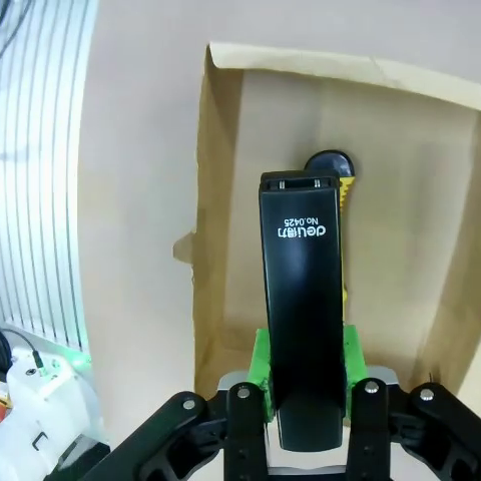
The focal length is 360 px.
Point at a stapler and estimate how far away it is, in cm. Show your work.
Position in the image: (302, 302)
Edges: (267, 312), (342, 309)
Span in pixels = sqrt((342 - 267)^2 + (312 - 309)^2) = 75 px
Physical span ≈ 2.5 cm
Depth = focal length * physical span / span in pixels = 360 * 2.5 / 75 = 12.0 cm
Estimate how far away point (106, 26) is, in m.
0.244
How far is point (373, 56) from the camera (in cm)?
23.5
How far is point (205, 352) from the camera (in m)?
0.259
